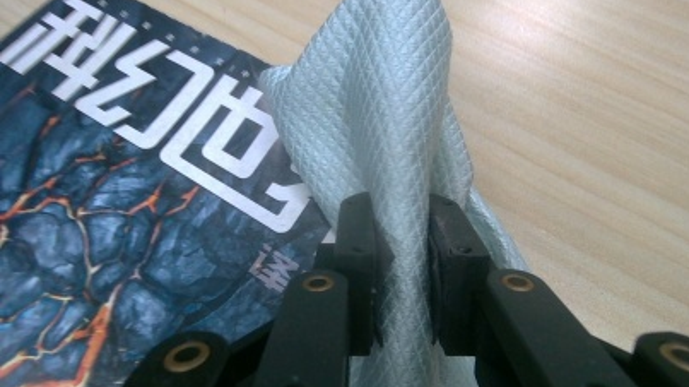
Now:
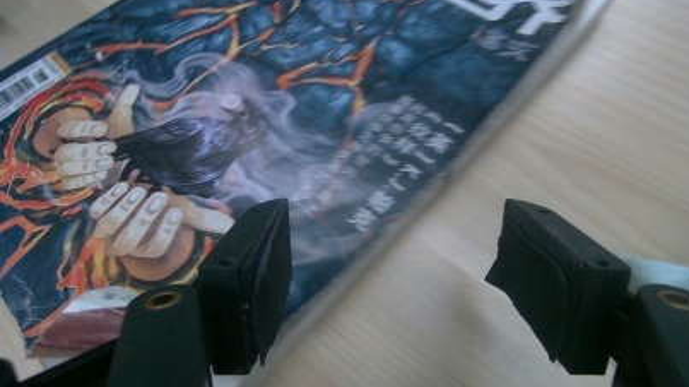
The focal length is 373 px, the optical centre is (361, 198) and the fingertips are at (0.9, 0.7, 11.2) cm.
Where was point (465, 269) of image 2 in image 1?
out of view
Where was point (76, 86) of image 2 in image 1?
out of view
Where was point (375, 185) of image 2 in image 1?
out of view
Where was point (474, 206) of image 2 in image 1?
out of view
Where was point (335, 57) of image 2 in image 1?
[54, 337]
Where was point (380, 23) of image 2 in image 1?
[124, 257]
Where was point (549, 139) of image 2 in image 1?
out of view
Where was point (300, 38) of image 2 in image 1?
[2, 307]
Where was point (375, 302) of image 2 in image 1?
out of view
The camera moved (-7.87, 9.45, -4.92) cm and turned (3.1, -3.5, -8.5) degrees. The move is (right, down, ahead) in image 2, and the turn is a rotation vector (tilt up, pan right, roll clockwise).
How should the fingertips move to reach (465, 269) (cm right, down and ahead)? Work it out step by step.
Match in image 1: out of view, so can't triangulate
Depth ≈ 13.1 cm
Right of the camera = (x - centre x) * depth / focal length = (465 - 361) * 13.1 / 373 = 3.7 cm
Down from the camera = (y - centre y) * depth / focal length = (269 - 198) * 13.1 / 373 = 2.5 cm
From the fingertips = (right, down, depth) - fingertips = (3.7, 2.5, 13.1) - (0.9, 0.7, 11.2) = (2.8, 1.8, 1.9) cm
Would closing now pinch that exact spot? no
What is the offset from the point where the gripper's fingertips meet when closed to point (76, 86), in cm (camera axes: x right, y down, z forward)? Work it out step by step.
Match in image 1: out of view, so can't triangulate
Depth ≈ 16.1 cm
Right of the camera ≈ -12.5 cm
Down from the camera ≈ -4.9 cm
From the fingertips = (right, down, depth) - fingertips = (-12.5, -4.9, 16.1) - (0.9, 0.7, 11.2) = (-13.4, -5.6, 4.9) cm
Would closing now pinch that exact spot? no
